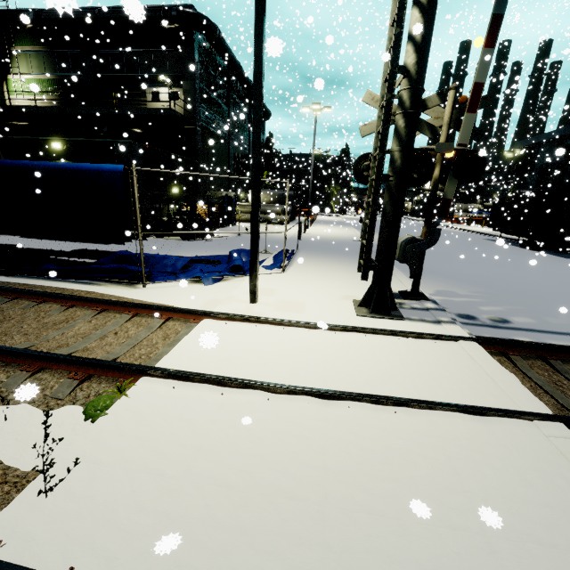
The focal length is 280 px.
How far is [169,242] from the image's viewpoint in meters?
15.7

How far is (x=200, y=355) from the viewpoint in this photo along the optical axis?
4500 mm

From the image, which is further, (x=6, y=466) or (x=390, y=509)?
(x=6, y=466)

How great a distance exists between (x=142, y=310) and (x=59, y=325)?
4.65ft

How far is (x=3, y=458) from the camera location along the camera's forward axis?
2799mm

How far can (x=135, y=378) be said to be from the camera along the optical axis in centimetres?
390

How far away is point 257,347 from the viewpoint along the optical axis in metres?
4.82

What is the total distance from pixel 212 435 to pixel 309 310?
13.1 feet

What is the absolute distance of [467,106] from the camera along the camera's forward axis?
6.65 metres

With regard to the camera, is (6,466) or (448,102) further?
(448,102)

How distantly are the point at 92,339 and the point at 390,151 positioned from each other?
6.72 meters

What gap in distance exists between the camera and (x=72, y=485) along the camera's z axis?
7.95 ft

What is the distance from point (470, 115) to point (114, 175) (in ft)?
28.4

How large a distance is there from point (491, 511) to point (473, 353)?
333 centimetres

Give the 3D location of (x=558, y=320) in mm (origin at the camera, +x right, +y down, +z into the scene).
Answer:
(7376, 947, 7676)

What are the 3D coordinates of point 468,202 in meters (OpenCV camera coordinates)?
(43.16, -19.33, 66.88)

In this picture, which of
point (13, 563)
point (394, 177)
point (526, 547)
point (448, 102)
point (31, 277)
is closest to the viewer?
point (13, 563)

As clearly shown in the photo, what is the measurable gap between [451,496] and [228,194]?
1023 inches

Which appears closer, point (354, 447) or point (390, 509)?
point (390, 509)

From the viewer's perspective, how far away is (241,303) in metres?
6.86

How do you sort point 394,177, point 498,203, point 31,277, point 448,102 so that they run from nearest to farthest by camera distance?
point 394,177 < point 448,102 < point 31,277 < point 498,203

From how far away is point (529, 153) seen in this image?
111 ft

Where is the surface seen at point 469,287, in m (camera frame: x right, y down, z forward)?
(6.79, 0.08, 10.47)
